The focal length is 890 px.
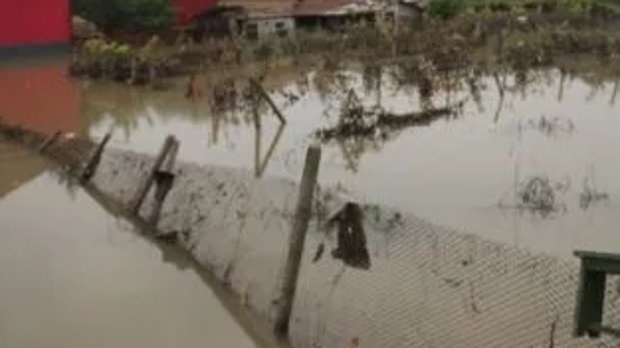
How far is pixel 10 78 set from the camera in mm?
26120

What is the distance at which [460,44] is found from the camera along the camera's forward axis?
3017cm

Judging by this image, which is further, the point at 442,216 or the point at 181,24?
the point at 181,24

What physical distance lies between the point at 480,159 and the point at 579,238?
4.34 meters

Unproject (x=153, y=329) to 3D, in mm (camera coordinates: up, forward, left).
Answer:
(-1300, 7525, 1301)

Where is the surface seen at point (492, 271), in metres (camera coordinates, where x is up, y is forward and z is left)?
(-0.84, 7.57, -1.57)

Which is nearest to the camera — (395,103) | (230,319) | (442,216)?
(230,319)

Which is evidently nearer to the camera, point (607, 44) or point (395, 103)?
point (395, 103)

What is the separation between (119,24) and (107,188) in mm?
23459

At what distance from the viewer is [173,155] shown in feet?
32.6

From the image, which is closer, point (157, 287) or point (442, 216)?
point (157, 287)

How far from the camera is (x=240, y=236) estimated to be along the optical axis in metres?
9.60

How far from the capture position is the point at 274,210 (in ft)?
33.7

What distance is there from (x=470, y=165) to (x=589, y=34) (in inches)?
938

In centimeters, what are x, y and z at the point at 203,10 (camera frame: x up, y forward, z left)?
(757, 4272, 492)

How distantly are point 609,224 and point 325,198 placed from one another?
123 inches

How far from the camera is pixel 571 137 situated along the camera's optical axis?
48.4 ft

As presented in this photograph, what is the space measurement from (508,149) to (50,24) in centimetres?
2226

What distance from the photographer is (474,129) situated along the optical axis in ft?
52.1

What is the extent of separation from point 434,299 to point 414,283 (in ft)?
1.69

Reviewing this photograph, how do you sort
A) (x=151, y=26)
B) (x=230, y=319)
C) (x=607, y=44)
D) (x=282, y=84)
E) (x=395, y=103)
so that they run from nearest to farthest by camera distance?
(x=230, y=319), (x=395, y=103), (x=282, y=84), (x=607, y=44), (x=151, y=26)

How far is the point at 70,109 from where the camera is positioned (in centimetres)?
2114

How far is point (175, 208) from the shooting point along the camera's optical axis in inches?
418
